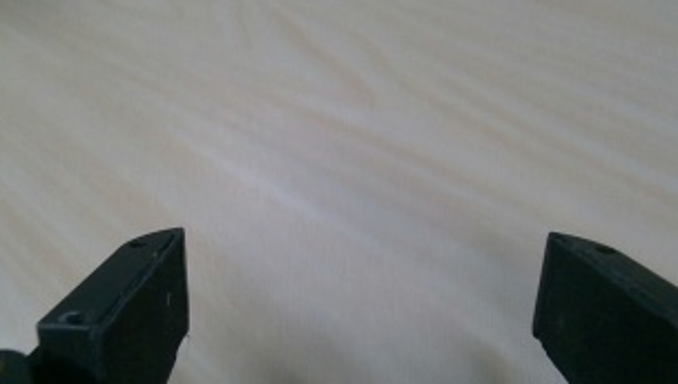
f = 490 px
[request] Where along the depth axis is pixel (x=235, y=237), counting from the camera?
Options: 13.9 cm | 6.1 cm | 9.2 cm
[reply] 13.9 cm
[request] Report the depth value at pixel (x=41, y=130).
Options: 10.2 cm | 16.6 cm
[reply] 16.6 cm
[request] What is the distance between the camera and pixel (x=665, y=344)?
Options: 2.0 cm | 6.7 cm | 3.7 cm
[reply] 6.7 cm
[request] what depth is pixel (x=594, y=213) at
Options: 13.9 cm | 21.0 cm
[reply] 13.9 cm
[request] How far does pixel (x=540, y=123) lie from the point of view of this shot?
Options: 15.9 cm | 8.1 cm
[reply] 15.9 cm
[request] I'd like the distance from the camera to pixel (x=282, y=188).
Options: 14.8 cm | 28.6 cm
[reply] 14.8 cm
[request] how far apart pixel (x=665, y=344) and pixel (x=451, y=21)
Options: 10.3 cm | 15.0 cm
[reply] 15.0 cm
[request] What's the camera's distance to pixel (x=451, y=21)?
Options: 19.0 cm | 30.4 cm
[reply] 19.0 cm
